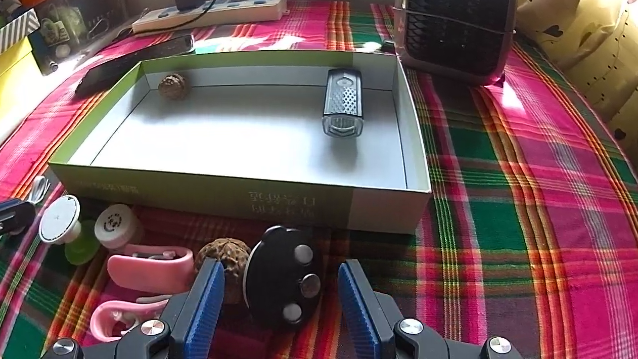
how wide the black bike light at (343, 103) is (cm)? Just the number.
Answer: 2.6
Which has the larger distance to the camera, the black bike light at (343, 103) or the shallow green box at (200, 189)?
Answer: black bike light
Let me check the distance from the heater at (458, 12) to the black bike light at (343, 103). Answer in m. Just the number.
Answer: 0.150
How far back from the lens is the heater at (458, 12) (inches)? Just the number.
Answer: 8.1
